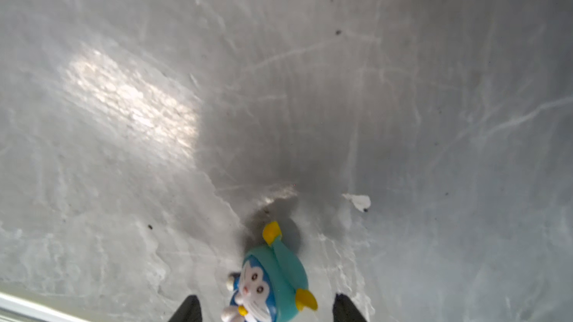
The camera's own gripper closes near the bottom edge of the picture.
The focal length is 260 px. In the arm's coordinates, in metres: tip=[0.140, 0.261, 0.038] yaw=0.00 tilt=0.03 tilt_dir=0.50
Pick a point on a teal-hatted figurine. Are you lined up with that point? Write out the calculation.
Teal-hatted figurine: at (271, 295)
Where the gripper would land: (269, 302)
Error right in the image ~ 0.001 m
Error up in the image ~ 0.001 m
Image right, in the arm's axes = (cos(yaw), sin(yaw)) = (cos(0.00), sin(0.00)) = (1.000, 0.000)
Image up, in the arm's axes = (-sin(yaw), cos(yaw)) = (0.000, 1.000)
Move = error right * image right + error up * image up = 0.001 * (1.000, 0.000) + 0.001 * (0.000, 1.000) = (0.001, 0.001) m
Target = tip + move = (0.140, 0.261) + (0.001, 0.001) = (0.141, 0.262) m
Distance to move = sqrt(0.001**2 + 0.001**2) = 0.001 m
Lined up (within 0.02 m)? 0.001 < 0.02, so yes
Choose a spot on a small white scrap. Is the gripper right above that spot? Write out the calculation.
Small white scrap: at (361, 201)
Where the gripper would land: (269, 302)
Error right in the image ~ 0.040 m
Error up in the image ~ 0.025 m
Image right, in the arm's axes = (cos(yaw), sin(yaw)) = (cos(0.00), sin(0.00)) = (1.000, 0.000)
Image up, in the arm's axes = (-sin(yaw), cos(yaw)) = (0.000, 1.000)
Move = error right * image right + error up * image up = 0.040 * (1.000, 0.000) + 0.025 * (0.000, 1.000) = (0.040, 0.025) m
Target = tip + move = (0.140, 0.261) + (0.040, 0.025) = (0.180, 0.286) m
Distance to move = sqrt(0.040**2 + 0.025**2) = 0.047 m
Lined up (within 0.02 m)? 0.047 >= 0.02, so no
